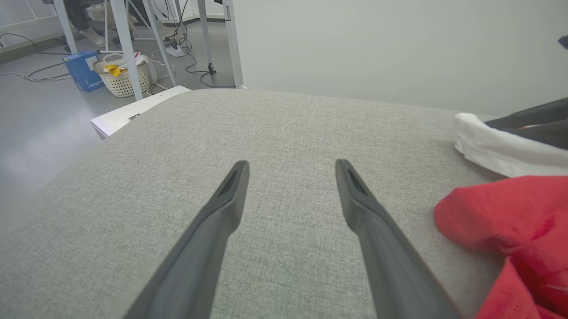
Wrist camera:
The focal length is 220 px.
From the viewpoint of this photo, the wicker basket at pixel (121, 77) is 984 mm away.
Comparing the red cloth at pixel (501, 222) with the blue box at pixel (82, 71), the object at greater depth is the blue box.
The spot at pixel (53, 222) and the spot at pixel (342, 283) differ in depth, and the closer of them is the spot at pixel (342, 283).
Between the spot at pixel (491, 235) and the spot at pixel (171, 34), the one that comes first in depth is the spot at pixel (491, 235).
